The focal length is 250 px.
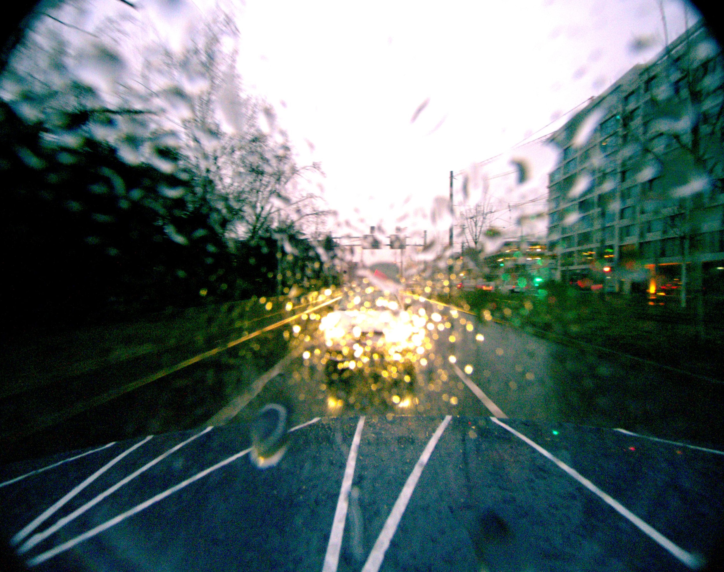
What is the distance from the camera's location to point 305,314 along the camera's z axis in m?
13.3

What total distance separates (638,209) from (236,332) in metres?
53.6

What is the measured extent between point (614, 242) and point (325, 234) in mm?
47676

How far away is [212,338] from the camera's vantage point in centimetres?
715

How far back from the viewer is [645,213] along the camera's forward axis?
35.6 meters

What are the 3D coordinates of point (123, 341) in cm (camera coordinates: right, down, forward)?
(-440, 97, 467)

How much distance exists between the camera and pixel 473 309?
1295 centimetres

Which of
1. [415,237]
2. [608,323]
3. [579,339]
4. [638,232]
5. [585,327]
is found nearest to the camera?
[579,339]

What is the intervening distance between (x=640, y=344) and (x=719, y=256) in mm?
39607

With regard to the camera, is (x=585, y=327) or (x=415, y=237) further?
(x=415, y=237)

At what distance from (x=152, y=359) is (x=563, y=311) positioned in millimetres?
15764

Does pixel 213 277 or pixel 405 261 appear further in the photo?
pixel 405 261

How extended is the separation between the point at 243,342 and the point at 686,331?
12709 millimetres

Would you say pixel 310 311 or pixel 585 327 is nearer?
pixel 585 327

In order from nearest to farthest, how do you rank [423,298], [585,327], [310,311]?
[585,327]
[310,311]
[423,298]

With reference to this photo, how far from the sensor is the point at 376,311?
6438 millimetres

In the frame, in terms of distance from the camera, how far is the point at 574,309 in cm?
1305

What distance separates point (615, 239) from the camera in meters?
42.2

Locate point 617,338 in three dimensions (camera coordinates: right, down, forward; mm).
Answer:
(6541, 1276, 6532)

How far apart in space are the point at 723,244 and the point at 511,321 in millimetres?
39291

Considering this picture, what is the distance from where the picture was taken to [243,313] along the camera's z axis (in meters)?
8.96

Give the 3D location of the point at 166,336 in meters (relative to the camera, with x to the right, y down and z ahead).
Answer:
(-4.36, 1.06, 5.64)

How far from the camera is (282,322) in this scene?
10487mm
